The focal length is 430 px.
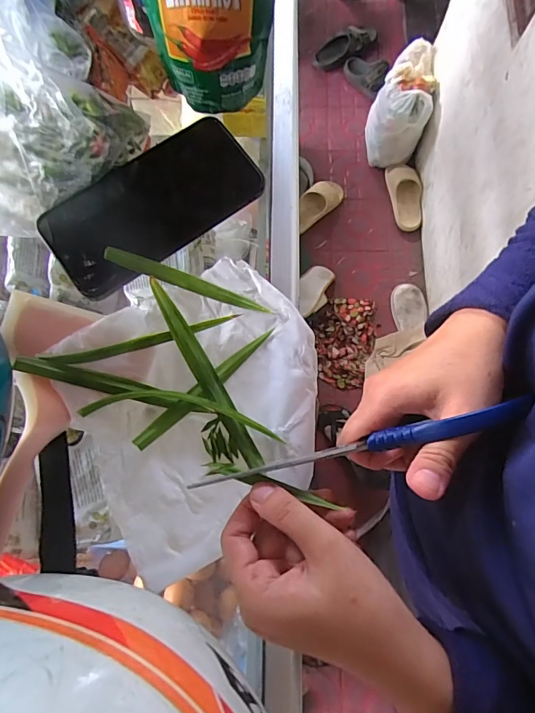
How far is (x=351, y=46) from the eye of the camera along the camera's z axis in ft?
5.210

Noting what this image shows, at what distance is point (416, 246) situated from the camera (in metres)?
1.410

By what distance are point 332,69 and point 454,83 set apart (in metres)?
0.587

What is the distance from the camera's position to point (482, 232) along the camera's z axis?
995mm

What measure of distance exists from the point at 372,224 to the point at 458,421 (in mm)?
1308

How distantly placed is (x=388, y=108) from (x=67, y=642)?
4.850ft

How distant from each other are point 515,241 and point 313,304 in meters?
0.996

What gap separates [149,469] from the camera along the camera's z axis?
0.289 metres

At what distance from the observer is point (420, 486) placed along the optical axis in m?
0.222

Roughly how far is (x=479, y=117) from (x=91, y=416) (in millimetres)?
1139

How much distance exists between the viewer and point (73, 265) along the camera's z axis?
0.322 metres

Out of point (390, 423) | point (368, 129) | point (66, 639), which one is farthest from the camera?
point (368, 129)

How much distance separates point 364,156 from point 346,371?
79.7 cm

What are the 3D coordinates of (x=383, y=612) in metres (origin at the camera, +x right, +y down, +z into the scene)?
(0.056, 0.123, 0.206)

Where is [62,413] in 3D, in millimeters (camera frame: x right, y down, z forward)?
(-145, 40, 303)

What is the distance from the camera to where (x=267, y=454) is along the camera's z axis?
29.4 centimetres

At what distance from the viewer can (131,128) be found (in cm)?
34.0

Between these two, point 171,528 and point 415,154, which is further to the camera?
point 415,154

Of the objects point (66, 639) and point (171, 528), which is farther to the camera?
point (171, 528)

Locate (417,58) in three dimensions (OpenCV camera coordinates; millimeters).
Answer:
(458, -911, 1310)

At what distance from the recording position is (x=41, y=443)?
294 millimetres

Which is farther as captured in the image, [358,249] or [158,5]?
[358,249]

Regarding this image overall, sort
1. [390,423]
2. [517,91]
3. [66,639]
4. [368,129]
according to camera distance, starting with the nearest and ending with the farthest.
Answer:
[66,639] → [390,423] → [517,91] → [368,129]
